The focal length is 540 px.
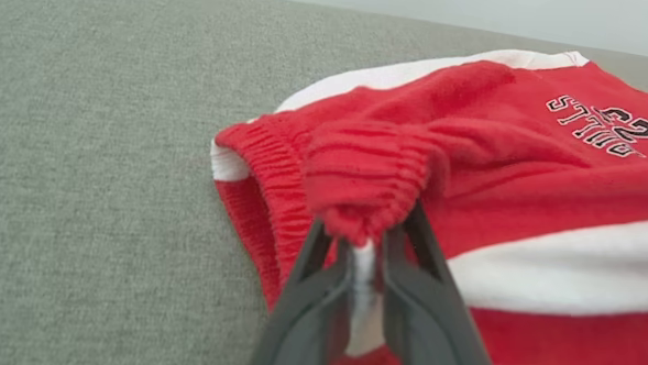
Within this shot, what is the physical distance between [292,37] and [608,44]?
44.6 cm

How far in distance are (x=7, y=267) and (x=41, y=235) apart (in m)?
0.01

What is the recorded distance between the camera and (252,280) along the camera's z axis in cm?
17.6

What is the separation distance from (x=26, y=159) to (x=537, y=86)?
0.25 metres

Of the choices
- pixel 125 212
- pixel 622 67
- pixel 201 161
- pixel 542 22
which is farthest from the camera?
pixel 542 22

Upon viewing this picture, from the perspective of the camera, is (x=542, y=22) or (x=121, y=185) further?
(x=542, y=22)

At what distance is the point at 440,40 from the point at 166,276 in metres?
0.25

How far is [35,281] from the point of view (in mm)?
164

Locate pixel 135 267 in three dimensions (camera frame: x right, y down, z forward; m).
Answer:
(-0.058, 0.027, 0.172)

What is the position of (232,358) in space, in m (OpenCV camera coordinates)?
(-0.026, 0.050, 0.158)

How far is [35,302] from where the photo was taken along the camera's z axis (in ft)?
0.52

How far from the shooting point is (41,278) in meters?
0.17

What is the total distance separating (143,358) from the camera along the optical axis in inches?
6.06

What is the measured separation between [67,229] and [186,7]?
0.18m

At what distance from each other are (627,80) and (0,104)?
1.246 ft

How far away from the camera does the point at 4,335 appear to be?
0.15 m

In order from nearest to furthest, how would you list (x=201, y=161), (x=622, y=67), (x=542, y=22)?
(x=201, y=161) → (x=622, y=67) → (x=542, y=22)

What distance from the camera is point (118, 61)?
25.1 cm

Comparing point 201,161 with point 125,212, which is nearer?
point 125,212

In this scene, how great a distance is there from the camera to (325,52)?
0.29m

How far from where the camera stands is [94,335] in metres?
0.16

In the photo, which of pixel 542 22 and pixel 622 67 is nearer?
pixel 622 67

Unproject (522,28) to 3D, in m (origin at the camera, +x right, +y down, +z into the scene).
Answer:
(0.213, -0.166, 0.556)
